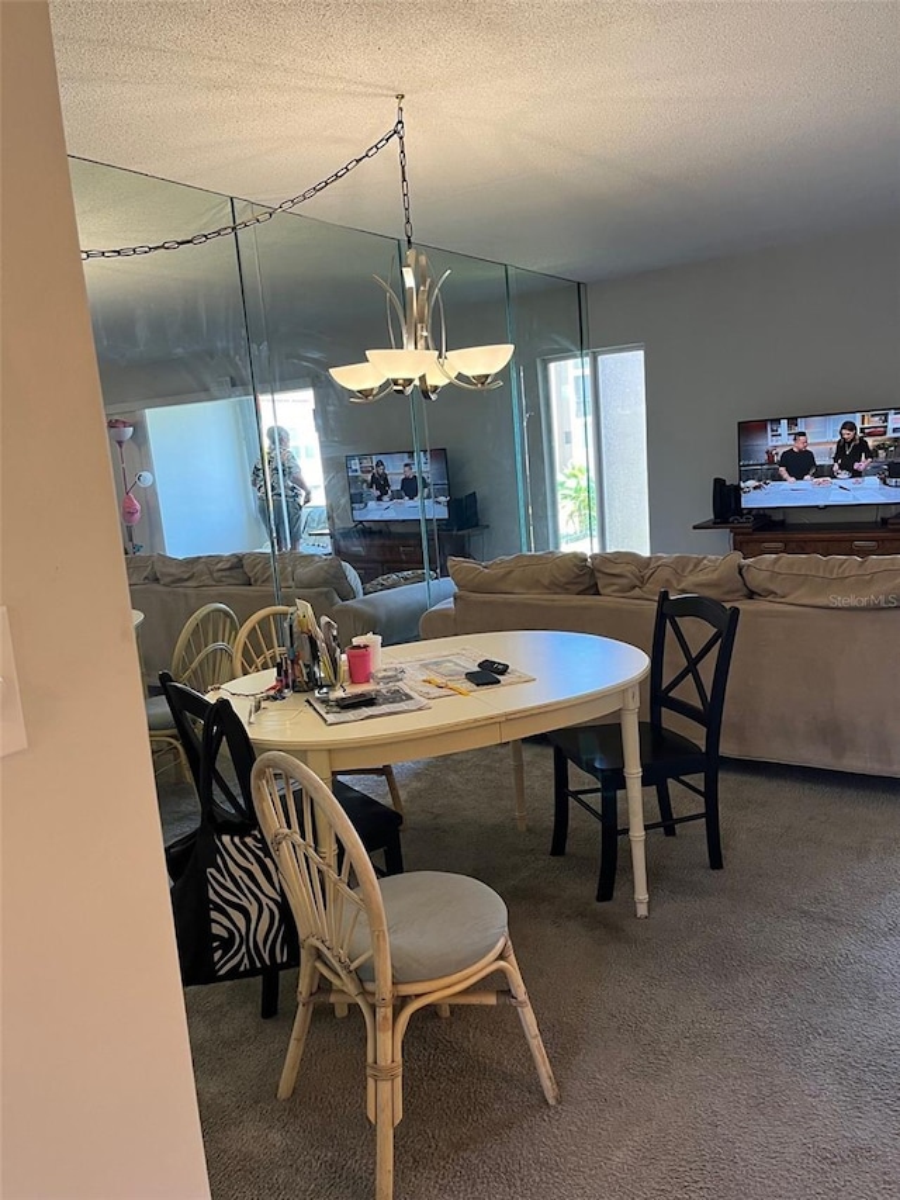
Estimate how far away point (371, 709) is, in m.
2.18
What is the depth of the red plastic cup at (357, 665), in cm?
239.8
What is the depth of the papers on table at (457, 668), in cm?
244.2
